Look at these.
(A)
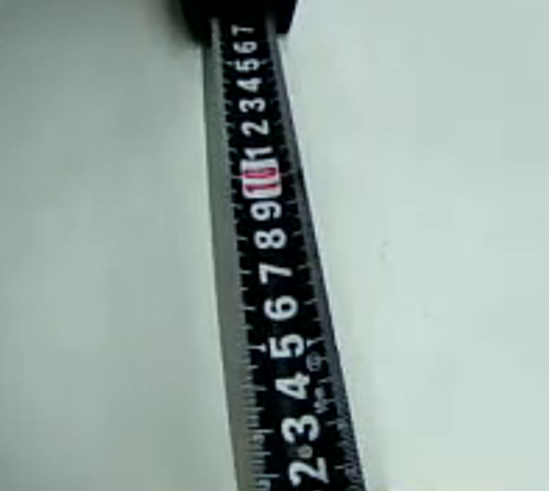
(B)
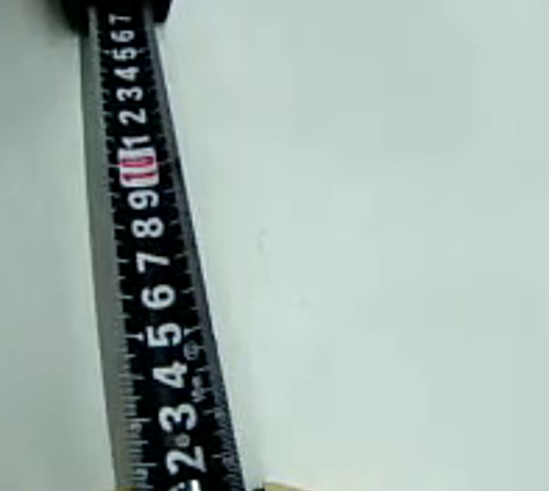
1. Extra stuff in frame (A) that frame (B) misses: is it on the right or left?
left
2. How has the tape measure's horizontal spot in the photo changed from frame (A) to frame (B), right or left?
left
